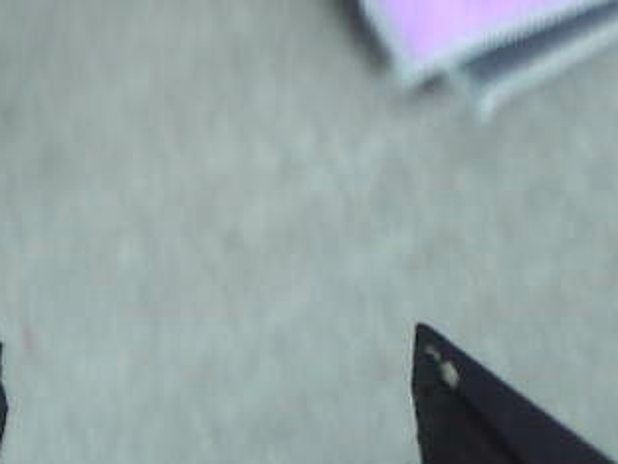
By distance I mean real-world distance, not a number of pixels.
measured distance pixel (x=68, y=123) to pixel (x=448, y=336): 146 mm
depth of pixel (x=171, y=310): 282 mm
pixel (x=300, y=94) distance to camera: 294 mm
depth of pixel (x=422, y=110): 309 mm
